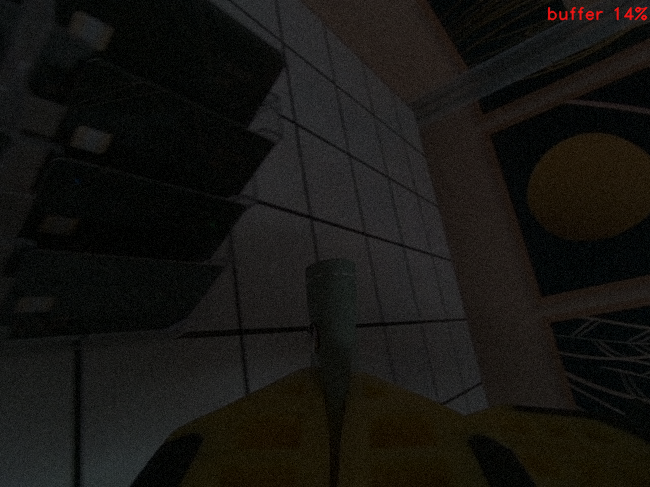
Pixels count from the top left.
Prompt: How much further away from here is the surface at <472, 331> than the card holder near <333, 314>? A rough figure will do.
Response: 595 mm

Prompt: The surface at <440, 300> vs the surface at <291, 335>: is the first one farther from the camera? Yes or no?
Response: yes

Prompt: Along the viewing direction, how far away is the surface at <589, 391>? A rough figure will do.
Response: 596 mm

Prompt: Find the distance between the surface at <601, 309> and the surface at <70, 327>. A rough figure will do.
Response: 689 mm

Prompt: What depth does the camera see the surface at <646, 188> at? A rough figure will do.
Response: 599 mm

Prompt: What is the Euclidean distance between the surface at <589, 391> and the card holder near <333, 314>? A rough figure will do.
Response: 677 mm

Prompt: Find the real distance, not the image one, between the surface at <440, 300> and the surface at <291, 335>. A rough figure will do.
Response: 343 mm

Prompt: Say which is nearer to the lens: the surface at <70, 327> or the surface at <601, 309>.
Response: the surface at <70, 327>

